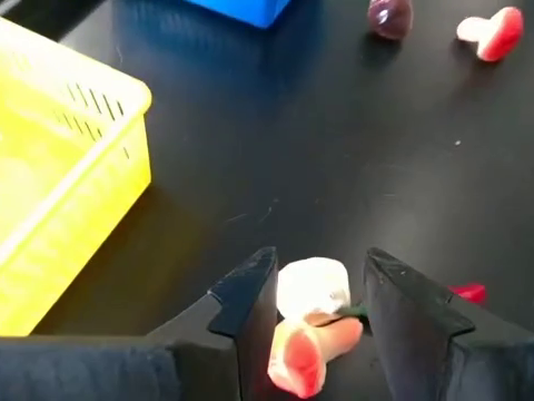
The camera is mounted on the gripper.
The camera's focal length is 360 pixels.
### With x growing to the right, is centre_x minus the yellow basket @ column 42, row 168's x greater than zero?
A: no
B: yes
B: yes

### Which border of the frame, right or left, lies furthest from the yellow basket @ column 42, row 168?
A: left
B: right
B: right

